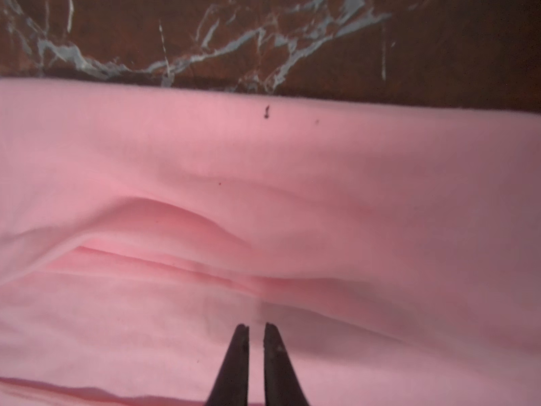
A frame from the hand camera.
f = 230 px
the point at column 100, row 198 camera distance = 10.2 centimeters
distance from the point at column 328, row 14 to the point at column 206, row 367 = 16.1 centimeters
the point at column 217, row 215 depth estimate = 10.2 centimeters
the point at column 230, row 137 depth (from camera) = 10.0 centimeters
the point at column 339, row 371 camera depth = 10.9 centimeters
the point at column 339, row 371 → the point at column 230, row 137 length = 11.3 centimeters
